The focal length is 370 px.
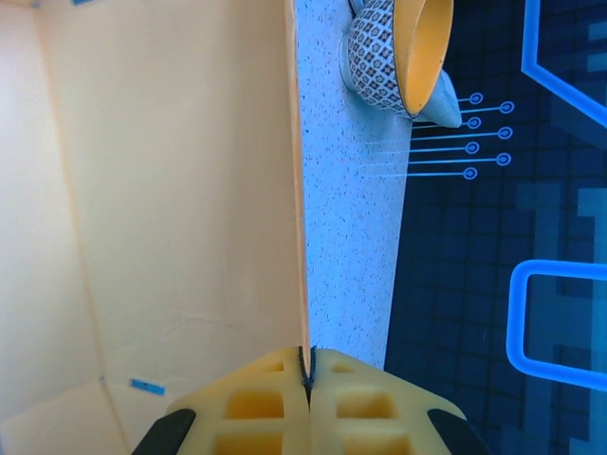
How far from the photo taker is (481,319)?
0.452 meters

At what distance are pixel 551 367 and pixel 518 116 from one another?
1.020 ft

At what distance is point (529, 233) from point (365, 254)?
0.206m

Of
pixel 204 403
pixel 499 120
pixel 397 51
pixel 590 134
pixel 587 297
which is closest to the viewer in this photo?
pixel 204 403

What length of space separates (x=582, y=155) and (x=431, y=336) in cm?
28.3

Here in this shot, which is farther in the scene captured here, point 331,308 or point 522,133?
point 522,133

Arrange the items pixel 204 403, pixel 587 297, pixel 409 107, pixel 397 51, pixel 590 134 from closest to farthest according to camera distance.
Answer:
pixel 204 403
pixel 397 51
pixel 409 107
pixel 587 297
pixel 590 134

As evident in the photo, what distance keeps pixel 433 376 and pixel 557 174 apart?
0.952 ft

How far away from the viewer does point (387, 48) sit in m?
0.293

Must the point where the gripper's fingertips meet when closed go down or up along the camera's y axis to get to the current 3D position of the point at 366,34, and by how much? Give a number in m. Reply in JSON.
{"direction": "up", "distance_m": 0.197}

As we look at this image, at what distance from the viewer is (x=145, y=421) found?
0.572 feet

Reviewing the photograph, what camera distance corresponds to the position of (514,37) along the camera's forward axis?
19.93 inches

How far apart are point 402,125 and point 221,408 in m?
0.506

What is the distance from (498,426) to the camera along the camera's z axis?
421 millimetres

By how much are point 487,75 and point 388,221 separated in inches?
10.00

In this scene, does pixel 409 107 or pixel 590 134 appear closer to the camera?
pixel 409 107

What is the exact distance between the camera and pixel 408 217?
1.720 feet

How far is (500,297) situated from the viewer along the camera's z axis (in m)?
0.448

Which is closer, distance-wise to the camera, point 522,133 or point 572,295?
point 572,295

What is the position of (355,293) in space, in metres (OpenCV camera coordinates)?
(0.054, 0.067, 0.401)

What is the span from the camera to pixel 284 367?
0.079 meters

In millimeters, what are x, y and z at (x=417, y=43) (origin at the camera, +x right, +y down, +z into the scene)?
(108, -180, 352)

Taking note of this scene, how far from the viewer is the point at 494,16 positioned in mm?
527

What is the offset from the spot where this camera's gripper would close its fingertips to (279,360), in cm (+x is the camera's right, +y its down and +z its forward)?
(-0.7, -0.6, -1.2)

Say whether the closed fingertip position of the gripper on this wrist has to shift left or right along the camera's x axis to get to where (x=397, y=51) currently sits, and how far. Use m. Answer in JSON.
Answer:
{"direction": "right", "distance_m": 0.072}

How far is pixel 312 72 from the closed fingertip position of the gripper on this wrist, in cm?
27.1

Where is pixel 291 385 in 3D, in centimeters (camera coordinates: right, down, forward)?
(-0.3, 2.9, 7.0)
